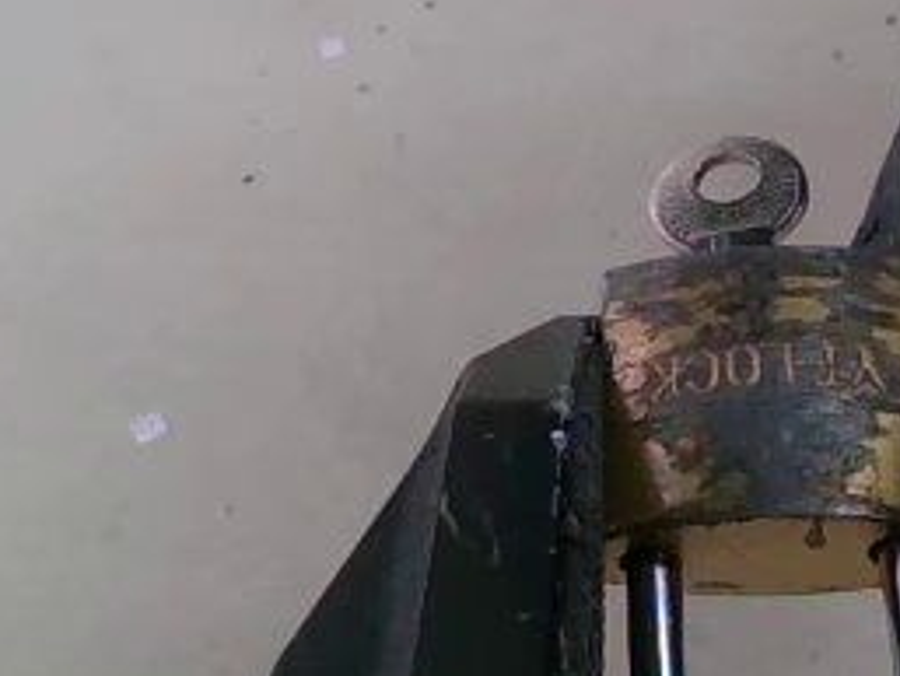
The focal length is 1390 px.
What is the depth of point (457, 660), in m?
0.064
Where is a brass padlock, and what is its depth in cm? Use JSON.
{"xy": [765, 425], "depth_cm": 9.1}
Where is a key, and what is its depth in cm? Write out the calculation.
Position in the image: (730, 190)
Edges: (648, 201), (808, 183)
Size in the image = √((808 − 648)² + (201 − 183)²) = 161 px
True size ≈ 1.3 cm
Depth = focal length × true size / size in the image = 1390 × 1.3 / 161 = 11.2 cm
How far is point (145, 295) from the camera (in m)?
0.227
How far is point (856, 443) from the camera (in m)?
0.090
